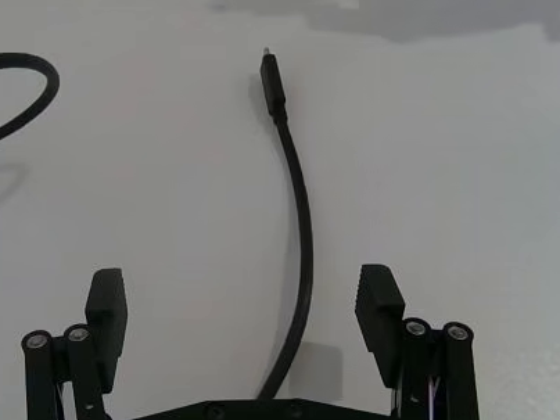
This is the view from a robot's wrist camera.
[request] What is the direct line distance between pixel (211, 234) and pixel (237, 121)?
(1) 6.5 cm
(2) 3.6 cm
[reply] (1) 6.5 cm
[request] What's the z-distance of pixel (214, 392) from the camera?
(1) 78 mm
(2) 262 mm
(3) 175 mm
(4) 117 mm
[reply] (3) 175 mm
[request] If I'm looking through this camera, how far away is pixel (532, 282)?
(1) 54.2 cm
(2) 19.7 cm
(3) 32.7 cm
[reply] (2) 19.7 cm
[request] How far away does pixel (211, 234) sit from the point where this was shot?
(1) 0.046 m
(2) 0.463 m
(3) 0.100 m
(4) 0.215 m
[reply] (4) 0.215 m
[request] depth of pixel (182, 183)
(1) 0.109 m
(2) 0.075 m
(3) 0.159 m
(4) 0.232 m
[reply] (4) 0.232 m
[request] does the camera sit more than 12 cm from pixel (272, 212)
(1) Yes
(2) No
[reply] (1) Yes
